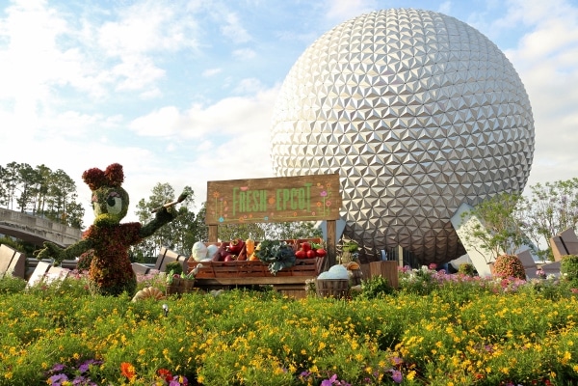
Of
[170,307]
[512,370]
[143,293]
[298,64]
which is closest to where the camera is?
[512,370]

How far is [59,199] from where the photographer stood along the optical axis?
182ft

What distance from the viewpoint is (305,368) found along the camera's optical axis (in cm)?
445

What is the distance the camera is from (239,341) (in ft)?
15.7

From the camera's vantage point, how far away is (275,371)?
3.82m

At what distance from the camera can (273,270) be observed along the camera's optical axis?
10367 millimetres

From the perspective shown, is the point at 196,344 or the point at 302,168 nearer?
the point at 196,344

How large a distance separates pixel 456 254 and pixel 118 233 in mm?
24237

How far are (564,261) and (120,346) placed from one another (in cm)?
1478

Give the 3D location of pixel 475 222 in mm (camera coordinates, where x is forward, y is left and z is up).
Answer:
(25312, -9846, -1552)

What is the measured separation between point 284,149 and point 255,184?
623 inches

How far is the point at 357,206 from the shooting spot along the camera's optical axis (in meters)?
26.3

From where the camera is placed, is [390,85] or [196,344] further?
[390,85]

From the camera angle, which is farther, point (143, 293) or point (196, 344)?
point (143, 293)

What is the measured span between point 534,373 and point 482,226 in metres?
22.8

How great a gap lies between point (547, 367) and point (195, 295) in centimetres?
603

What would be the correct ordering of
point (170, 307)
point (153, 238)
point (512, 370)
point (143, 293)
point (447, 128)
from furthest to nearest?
point (153, 238) → point (447, 128) → point (143, 293) → point (170, 307) → point (512, 370)

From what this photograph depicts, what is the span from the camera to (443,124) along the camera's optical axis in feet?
82.0

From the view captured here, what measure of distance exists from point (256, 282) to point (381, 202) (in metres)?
16.5

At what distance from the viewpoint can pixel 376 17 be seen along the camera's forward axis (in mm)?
29250

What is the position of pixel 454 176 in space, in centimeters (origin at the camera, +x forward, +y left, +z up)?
(2552, -880, 90)

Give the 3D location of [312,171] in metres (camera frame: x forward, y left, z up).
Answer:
(27.05, -1.33, 1.22)

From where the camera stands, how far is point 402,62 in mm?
25719
